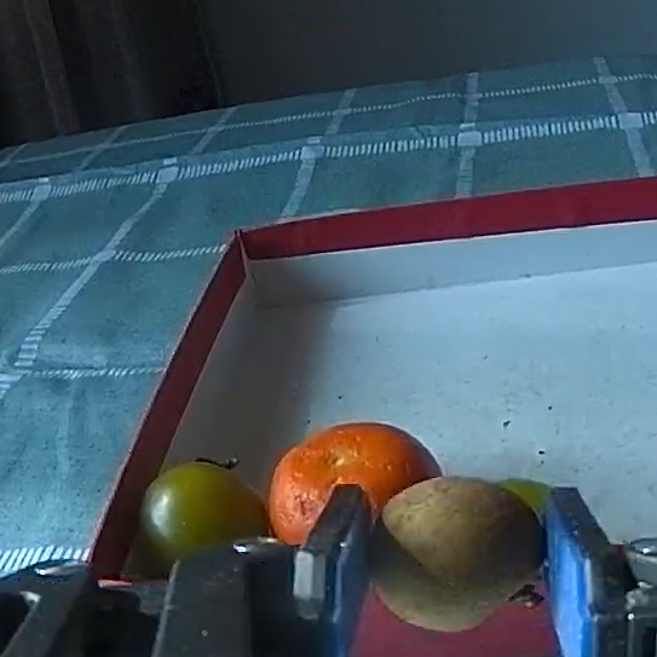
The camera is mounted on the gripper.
Question: Suppose this photo were printed on window glass so it reads correctly from indoors. Seen from outdoors, is the green tomato at (201, 503) to the left or right of the orange at (369, 455)?
Answer: right

Question: If the robot was trying to centre the green tomato at (201, 503), did its aim overshoot to the right?
Answer: yes

Question: Which of the brown fruit at (456, 547) or the green tomato at (201, 503) could the wrist camera touch with a longer straight move?
Answer: the green tomato

Question: Which would a lidar pulse from the camera bounce back from sooner: the orange at (369, 455) or the brown fruit at (456, 547)?
Answer: the brown fruit

